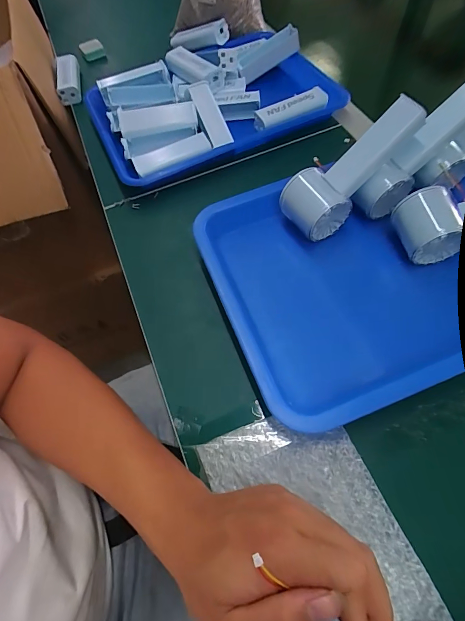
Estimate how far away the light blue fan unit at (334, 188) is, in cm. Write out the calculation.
Edges: (417, 102), (294, 225)
True size: about 17.6 cm
Size in the image = sqrt((417 - 294)^2 + (225 - 102)^2) = 174 px
Focal length: about 340 px
Distance = focal length * true size / size in the image = 340 * 17.6 / 174 = 34.4 cm
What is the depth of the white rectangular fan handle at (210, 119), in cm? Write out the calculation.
Edges: (195, 83), (224, 145)
True size: about 9.5 cm
Size in the image = sqrt((224 - 195)^2 + (145 - 83)^2) = 68 px
Distance = focal length * true size / size in the image = 340 * 9.5 / 68 = 47.5 cm
